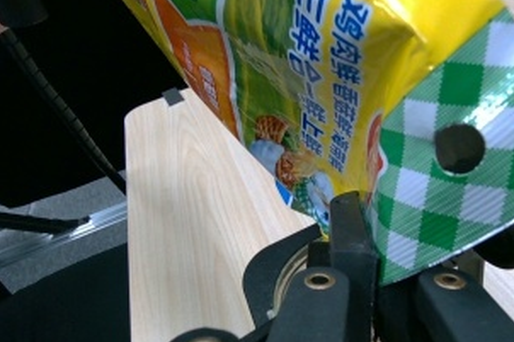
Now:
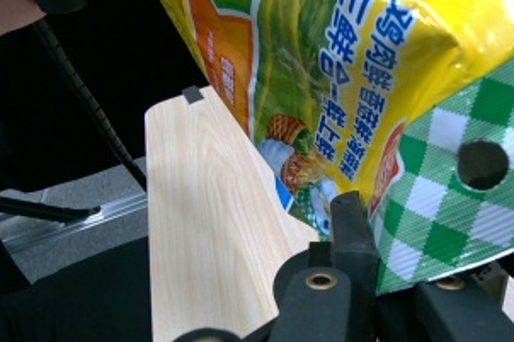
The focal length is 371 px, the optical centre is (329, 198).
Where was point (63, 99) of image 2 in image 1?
[47, 109]
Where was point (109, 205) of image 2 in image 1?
[100, 213]
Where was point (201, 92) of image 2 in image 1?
[182, 94]
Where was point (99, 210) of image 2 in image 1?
[88, 220]
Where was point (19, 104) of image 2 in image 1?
[2, 115]
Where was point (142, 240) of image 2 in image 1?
[124, 245]
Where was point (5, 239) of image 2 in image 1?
out of view
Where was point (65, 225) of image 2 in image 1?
[54, 236]
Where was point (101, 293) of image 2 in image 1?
[83, 301]
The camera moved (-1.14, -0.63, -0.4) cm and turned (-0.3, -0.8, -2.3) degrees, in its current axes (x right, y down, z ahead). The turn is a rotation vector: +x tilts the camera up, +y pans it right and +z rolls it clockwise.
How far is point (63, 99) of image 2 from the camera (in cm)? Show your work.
Same point in image 1: (47, 109)
Lens distortion: small
Corrected for the turn = (47, 109) rotated by (0.3, 0.8, 2.3) degrees = (59, 97)
Disparity in x = 59 - 63 = -4 px, too small to triangulate
Depth ≈ 109.9 cm
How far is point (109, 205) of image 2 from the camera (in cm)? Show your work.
Same point in image 1: (100, 213)
Lens distortion: small
Corrected for the turn = (100, 213) rotated by (0.3, 0.8, 2.3) degrees = (107, 202)
Disparity in y = 202 - 205 = -3 px, too small to triangulate
Depth ≈ 134.7 cm
